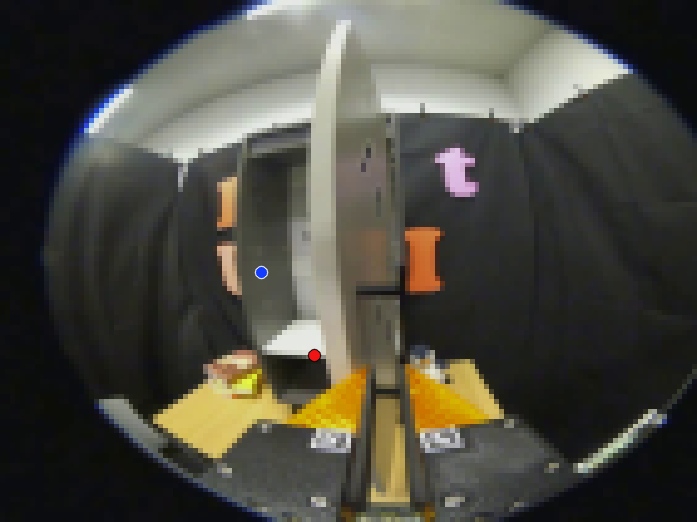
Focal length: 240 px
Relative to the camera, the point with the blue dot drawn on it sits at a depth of 580 mm.
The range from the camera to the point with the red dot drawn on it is 482 mm.
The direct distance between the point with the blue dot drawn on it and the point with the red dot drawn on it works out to 269 mm.
